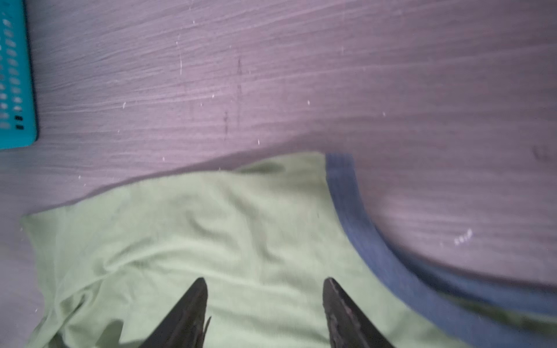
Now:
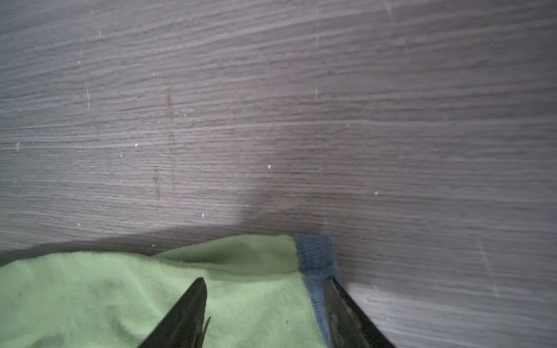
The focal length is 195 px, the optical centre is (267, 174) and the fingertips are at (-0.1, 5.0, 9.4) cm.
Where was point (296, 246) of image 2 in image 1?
[326, 156]
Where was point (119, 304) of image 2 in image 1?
[194, 209]
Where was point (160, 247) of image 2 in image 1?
[224, 168]
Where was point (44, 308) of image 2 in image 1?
[134, 221]
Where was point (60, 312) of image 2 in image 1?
[146, 222]
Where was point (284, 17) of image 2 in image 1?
[321, 3]
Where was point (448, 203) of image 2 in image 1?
[434, 117]
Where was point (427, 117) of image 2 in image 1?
[417, 59]
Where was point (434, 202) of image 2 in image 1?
[425, 117]
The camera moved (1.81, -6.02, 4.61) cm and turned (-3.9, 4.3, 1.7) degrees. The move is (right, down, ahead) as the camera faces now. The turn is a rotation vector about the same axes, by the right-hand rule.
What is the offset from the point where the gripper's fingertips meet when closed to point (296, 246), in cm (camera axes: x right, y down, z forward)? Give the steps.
Same point in image 1: (326, 156)
Lens distortion: small
Corrected for the turn = (326, 156) rotated by (3.9, -4.3, -1.7) degrees = (310, 141)
Disparity in y = 141 - 246 = -105 px
Pixels from centre = 141 - 174 = -33 px
Depth = (focal length × move down - pixels from centre × move ahead) / disparity = (195 × (-6.02) - (-33) × 4.61) / (-105) = (-1173.9 - (-152.13)) / (-105) = -1021.77 / (-105) = 9.7 cm
Right of the camera ≈ 1.4 cm
Down from the camera ≈ 3.3 cm
Offset = (right, down, depth) - fingertips = (1.4, 3.3, 9.7) - (-0.1, 5.0, 9.4) = (1.5, -1.7, 0.3) cm
Between the fingers? maybe
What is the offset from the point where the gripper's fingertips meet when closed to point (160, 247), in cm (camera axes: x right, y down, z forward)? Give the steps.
Same point in image 1: (224, 168)
Lens distortion: small
Corrected for the turn = (224, 168) rotated by (3.9, -4.3, -1.7) degrees = (208, 156)
Disparity in y = 156 - 247 = -91 px
Pixels from centre = 156 - 174 = -18 px
Depth = (focal length × move down - pixels from centre × move ahead) / disparity = (195 × (-6.02) - (-18) × 4.61) / (-91) = (-1173.9 - (-82.98)) / (-91) = -1090.92 / (-91) = 12.0 cm
Right of the camera ≈ -6.6 cm
Down from the camera ≈ 4.2 cm
Offset = (right, down, depth) - fingertips = (-6.6, 4.2, 12.0) - (-0.1, 5.0, 9.4) = (-6.5, -0.8, 2.6) cm
Between the fingers? no
